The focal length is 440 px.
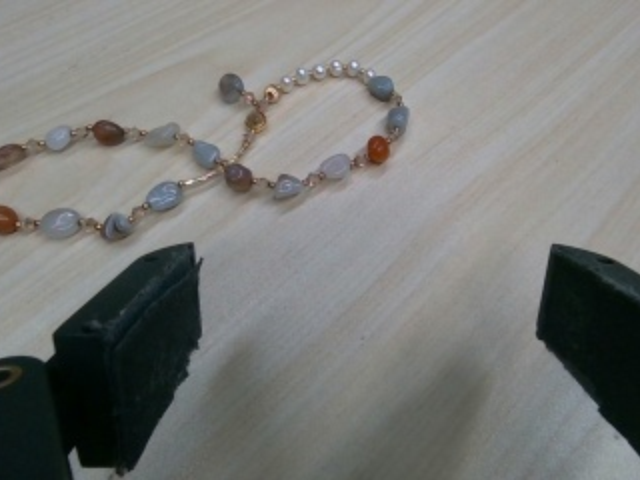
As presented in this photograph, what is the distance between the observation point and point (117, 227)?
0.426 feet

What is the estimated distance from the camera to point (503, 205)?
0.139 meters

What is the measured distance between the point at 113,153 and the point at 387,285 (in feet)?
0.334

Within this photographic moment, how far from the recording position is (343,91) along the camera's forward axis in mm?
163

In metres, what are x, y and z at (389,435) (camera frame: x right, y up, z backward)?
(0.017, -0.048, -0.106)

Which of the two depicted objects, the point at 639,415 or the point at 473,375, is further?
the point at 473,375

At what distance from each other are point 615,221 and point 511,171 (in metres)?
0.036

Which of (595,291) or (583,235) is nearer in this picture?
(595,291)

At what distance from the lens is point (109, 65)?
0.559 feet

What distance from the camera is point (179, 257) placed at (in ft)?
0.282

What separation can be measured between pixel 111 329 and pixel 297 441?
0.199 feet

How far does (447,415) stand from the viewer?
0.108m

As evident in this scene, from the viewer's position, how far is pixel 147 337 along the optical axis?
0.072m

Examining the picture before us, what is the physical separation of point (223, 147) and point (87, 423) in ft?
0.339

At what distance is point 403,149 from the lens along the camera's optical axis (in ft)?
0.492

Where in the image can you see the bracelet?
(189, 165)

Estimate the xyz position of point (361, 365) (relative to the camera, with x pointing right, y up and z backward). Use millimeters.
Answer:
(11, -33, -114)
